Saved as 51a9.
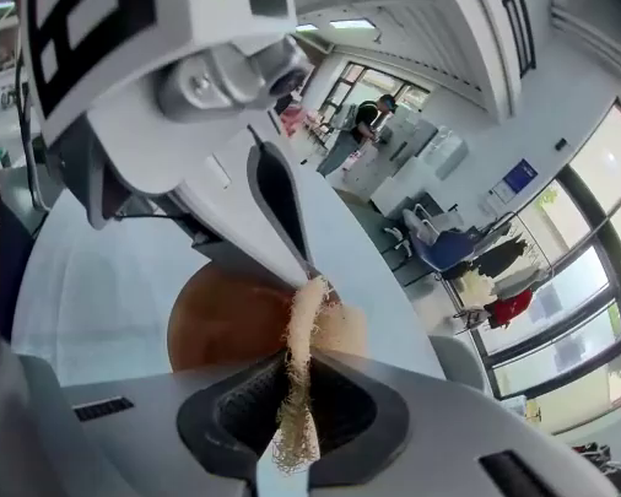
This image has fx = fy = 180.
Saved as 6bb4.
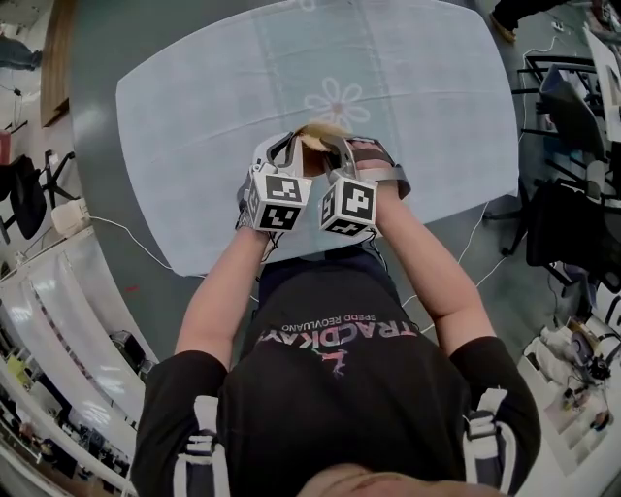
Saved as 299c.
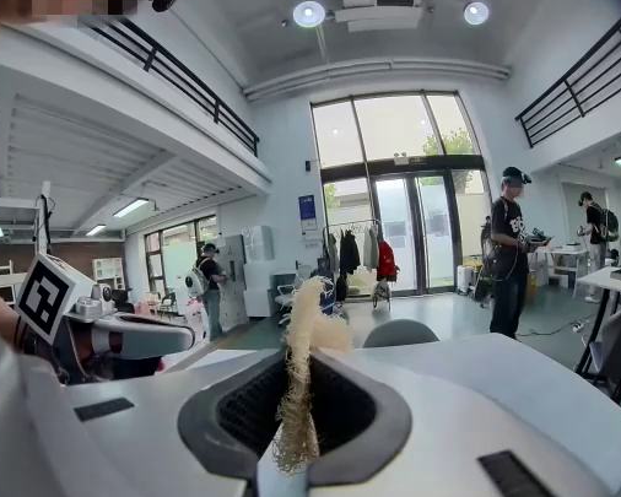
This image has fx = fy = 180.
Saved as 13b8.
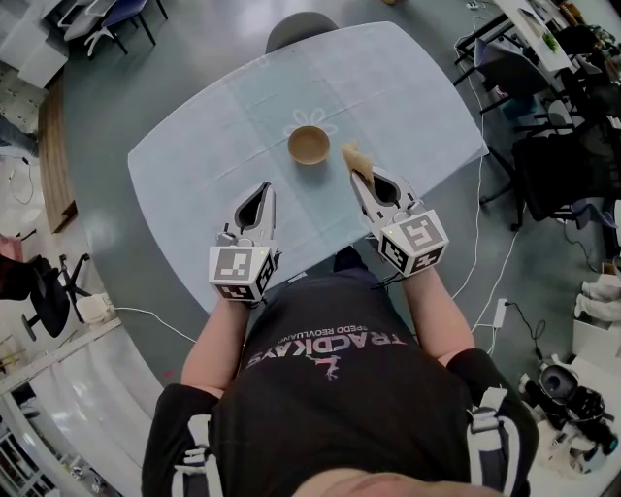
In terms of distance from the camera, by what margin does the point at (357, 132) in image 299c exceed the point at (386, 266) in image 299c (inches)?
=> 22.7 inches
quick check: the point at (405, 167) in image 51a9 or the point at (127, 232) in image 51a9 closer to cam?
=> The point at (127, 232) in image 51a9
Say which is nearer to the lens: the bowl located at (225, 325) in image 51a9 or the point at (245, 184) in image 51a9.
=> The point at (245, 184) in image 51a9
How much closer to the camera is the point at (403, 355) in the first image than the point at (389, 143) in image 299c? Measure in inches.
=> 125.3 inches
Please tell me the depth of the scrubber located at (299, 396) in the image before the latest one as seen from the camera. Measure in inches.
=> 3.4 inches
